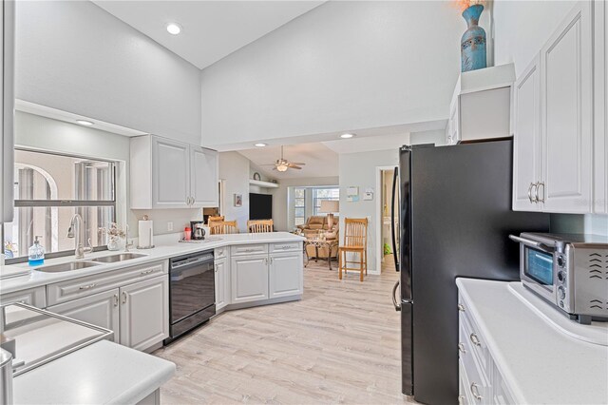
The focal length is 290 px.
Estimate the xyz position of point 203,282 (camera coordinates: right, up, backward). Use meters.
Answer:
(-1.10, -0.88, -3.24)

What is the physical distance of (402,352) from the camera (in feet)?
6.61

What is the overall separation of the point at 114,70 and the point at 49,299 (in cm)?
211

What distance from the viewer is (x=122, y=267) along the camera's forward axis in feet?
7.84

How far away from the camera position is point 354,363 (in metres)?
2.50

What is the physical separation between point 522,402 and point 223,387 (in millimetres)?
2029

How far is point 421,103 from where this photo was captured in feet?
9.14

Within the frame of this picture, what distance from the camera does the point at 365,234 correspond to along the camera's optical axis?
18.1 ft

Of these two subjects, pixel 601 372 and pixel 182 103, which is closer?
pixel 601 372

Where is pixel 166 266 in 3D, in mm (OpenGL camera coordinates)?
(-1321, -617, -2828)

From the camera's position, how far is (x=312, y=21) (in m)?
3.29

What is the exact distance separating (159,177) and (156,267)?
1.04m

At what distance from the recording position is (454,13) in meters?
2.66

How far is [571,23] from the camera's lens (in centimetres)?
110

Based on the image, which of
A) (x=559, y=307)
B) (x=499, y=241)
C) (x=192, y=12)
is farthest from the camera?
(x=192, y=12)

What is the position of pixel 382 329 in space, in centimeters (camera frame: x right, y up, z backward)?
(85, -137, -319)

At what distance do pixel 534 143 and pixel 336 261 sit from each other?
5.76 metres

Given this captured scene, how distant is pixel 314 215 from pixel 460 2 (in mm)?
9282

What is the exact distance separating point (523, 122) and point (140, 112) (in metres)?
3.29

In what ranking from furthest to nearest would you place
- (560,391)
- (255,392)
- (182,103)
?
(182,103), (255,392), (560,391)

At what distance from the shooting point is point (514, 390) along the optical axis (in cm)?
79

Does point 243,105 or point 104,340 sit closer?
point 104,340

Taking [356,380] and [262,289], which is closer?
[356,380]
